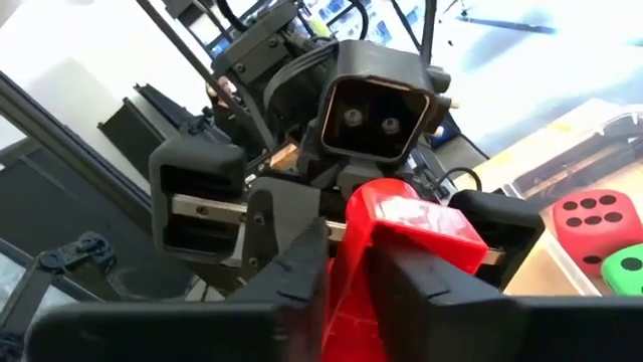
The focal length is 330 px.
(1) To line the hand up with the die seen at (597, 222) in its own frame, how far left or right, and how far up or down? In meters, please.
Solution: right: 0.32 and down: 0.13
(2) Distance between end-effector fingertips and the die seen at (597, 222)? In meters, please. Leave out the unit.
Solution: 0.42
